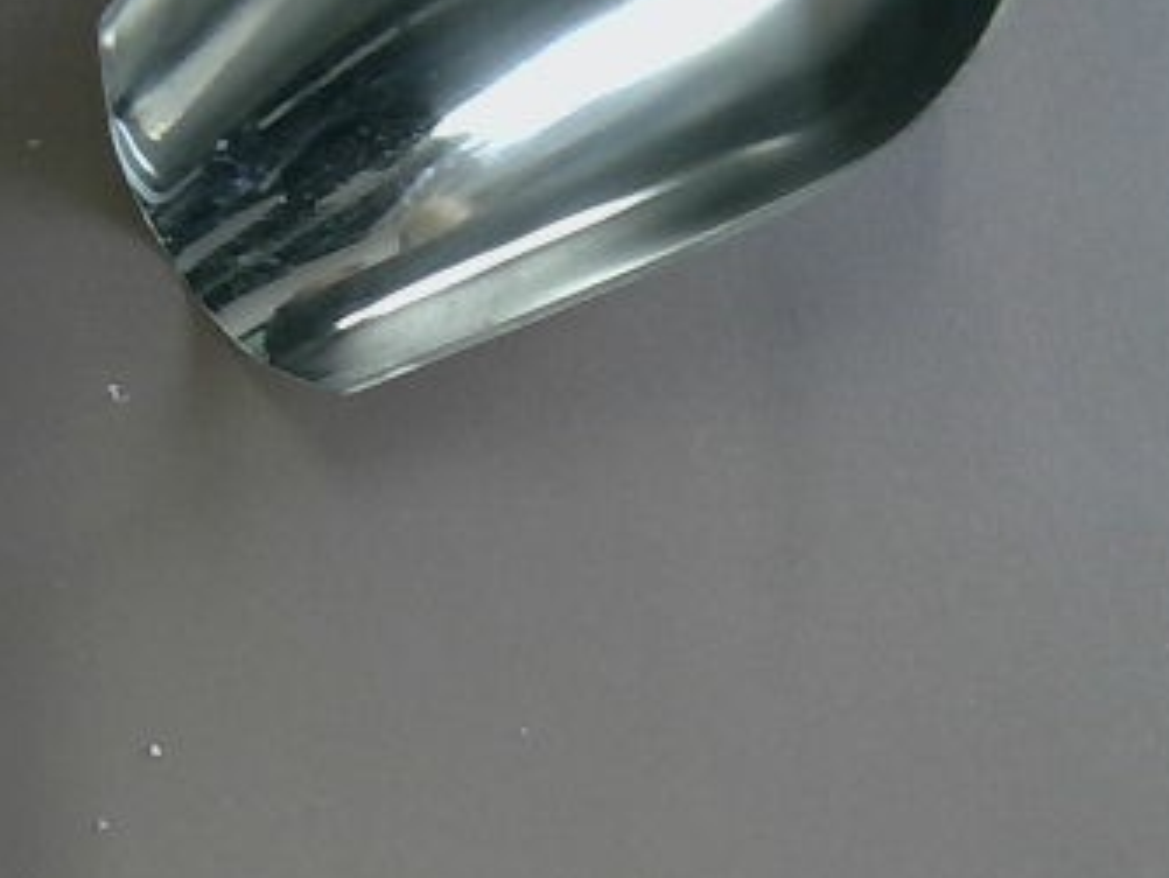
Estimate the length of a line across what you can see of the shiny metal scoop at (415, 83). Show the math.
True span ≈ 12.8 cm
Endpoints: (106, 83), (943, 83)
Span in pixels = 943 − 106 = 837 px
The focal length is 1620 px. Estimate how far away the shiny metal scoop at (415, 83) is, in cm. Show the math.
Depth = focal length × true span / span in pixels = 1620 × 12.8 / 837 = 24.8 cm
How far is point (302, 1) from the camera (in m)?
0.25
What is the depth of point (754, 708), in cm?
28.9
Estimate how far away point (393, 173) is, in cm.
25.7
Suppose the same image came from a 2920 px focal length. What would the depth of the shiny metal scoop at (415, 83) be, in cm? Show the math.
Depth = focal length × true span / span in pixels = 2920 × 12.8 / 837 = 44.7 cm
